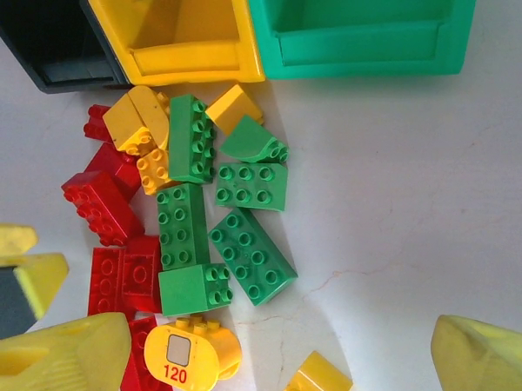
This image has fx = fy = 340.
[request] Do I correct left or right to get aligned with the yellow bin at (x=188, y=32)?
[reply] left
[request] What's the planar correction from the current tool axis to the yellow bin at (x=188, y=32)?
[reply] left by 0.081 meters, up by 0.076 meters
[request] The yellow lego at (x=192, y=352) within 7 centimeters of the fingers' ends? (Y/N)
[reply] N
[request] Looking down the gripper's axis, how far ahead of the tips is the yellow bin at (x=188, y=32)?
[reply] 0.265 meters
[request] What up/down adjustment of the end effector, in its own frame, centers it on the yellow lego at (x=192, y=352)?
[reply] down by 0.116 meters
